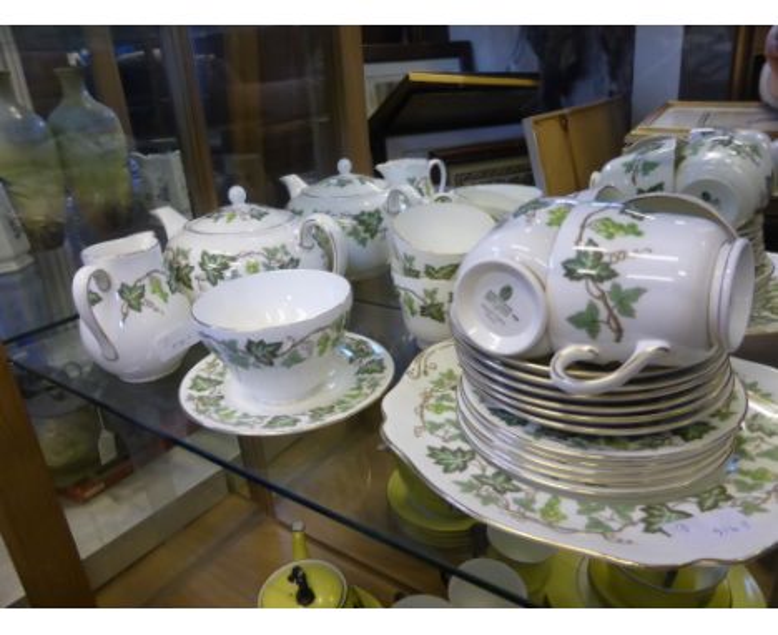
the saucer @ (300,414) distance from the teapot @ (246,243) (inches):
6.4
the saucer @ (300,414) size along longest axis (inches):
6.0
